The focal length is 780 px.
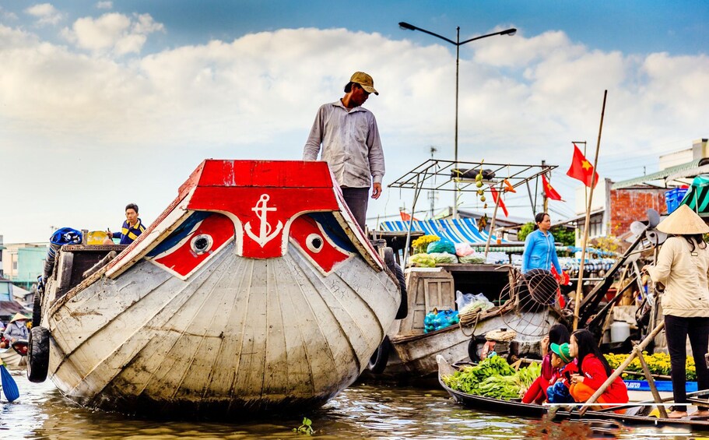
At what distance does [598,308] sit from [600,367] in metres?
5.25

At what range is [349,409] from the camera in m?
7.18

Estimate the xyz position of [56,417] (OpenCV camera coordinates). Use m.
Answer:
(-2.54, 1.68, 6.59)

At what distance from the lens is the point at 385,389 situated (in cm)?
918

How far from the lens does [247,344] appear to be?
5.21 meters

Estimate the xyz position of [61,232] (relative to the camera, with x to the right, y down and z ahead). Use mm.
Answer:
(-2602, 110, 6875)

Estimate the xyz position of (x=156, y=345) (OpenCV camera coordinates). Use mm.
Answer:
(-1335, 843, 5215)

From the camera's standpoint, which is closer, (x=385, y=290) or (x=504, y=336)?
(x=385, y=290)

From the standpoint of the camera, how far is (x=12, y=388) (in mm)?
7457

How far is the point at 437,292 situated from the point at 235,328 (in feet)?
16.5

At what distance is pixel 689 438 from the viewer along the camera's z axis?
4930 mm

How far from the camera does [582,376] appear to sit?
6.02 meters

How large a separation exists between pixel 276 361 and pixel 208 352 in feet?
1.56

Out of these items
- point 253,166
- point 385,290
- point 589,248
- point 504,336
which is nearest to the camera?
point 253,166

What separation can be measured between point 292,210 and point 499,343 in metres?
4.25

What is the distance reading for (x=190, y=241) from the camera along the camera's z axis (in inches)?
201

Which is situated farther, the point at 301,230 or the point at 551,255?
the point at 551,255

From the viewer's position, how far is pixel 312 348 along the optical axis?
5449mm

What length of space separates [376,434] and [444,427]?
0.62 metres

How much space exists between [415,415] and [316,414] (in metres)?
0.94

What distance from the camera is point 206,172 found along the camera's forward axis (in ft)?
16.4

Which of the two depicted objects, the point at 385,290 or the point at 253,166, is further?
the point at 385,290

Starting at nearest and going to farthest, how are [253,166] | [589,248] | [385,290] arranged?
1. [253,166]
2. [385,290]
3. [589,248]
